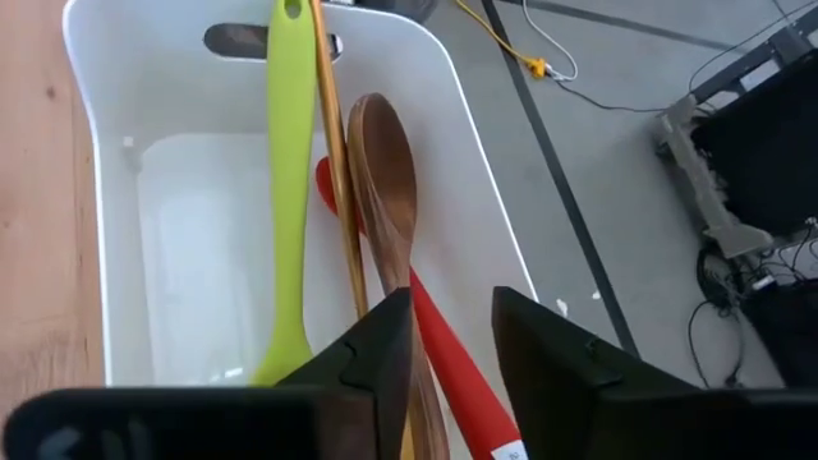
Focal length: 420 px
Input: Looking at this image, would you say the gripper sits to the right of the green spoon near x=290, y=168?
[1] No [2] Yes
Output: 2
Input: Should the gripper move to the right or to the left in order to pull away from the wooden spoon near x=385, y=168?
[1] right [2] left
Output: 1
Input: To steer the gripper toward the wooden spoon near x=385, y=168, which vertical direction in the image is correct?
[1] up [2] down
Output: 1
